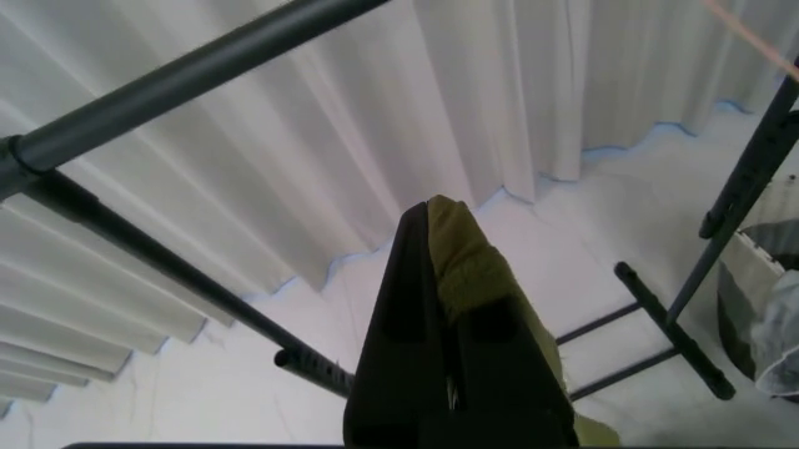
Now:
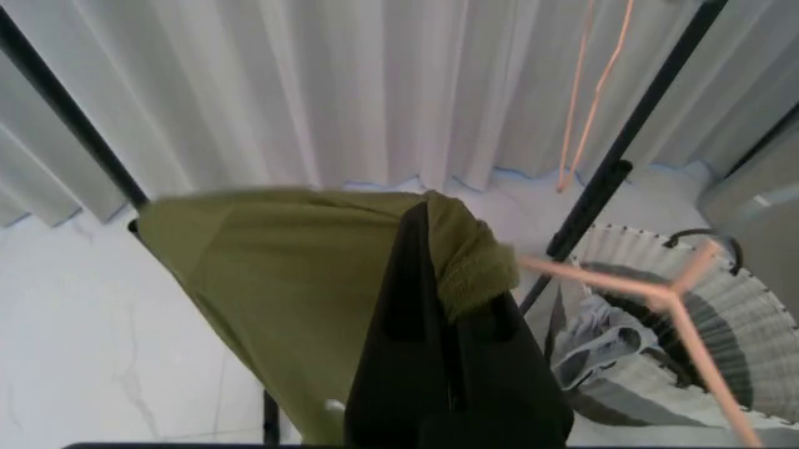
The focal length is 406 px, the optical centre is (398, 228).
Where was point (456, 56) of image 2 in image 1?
[513, 58]
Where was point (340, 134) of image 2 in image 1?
[415, 174]
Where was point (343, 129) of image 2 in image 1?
[417, 168]
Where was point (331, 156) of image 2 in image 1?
[412, 198]
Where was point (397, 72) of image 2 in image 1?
[456, 96]
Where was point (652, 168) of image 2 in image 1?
[770, 87]
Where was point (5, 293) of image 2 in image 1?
[171, 413]
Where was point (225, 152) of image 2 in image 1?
[313, 228]
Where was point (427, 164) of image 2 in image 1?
[510, 171]
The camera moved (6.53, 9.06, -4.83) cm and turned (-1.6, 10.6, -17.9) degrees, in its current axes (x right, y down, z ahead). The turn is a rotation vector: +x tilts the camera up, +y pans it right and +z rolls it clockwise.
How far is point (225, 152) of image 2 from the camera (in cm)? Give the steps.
In image 1: (313, 228)
Lens distortion: small
Without the rotation = (313, 228) rotated by (1.6, -10.6, 17.9) degrees = (238, 177)
Parallax in y = 177 - 152 = 25 px
Pixels from centre = 177 - 228 = -51 px
Depth = (focal length · move down - pixels from centre · move ahead) / parallax = (406 · 9.06 - (-51) · (-4.83)) / 25 = (3678.36 - 246.33) / 25 = 3432.03 / 25 = 137.3 cm
